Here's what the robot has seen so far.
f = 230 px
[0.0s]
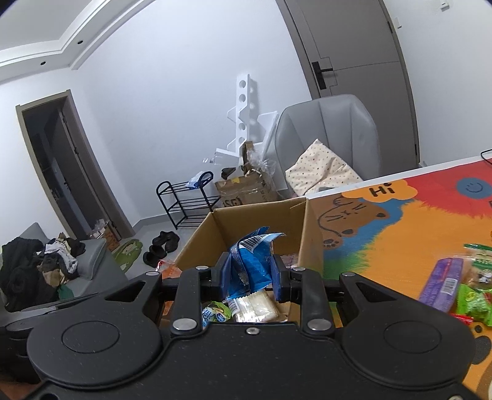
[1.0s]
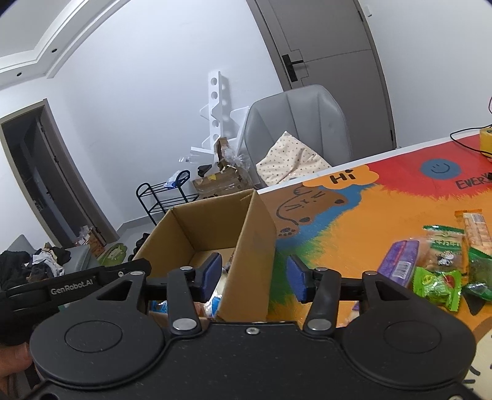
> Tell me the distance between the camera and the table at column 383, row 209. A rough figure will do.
Roughly 33 centimetres.
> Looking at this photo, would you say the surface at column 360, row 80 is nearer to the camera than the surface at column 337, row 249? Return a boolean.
false
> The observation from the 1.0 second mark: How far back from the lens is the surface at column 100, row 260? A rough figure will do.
224 centimetres.
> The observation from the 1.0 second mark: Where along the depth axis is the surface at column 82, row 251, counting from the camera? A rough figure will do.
It's 126 centimetres away.
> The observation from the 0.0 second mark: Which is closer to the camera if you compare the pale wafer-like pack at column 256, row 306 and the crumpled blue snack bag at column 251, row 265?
That's the crumpled blue snack bag.
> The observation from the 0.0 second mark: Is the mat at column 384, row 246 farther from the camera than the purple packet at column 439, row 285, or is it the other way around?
Farther: the mat
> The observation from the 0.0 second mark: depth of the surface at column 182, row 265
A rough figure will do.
Close to 27 centimetres.
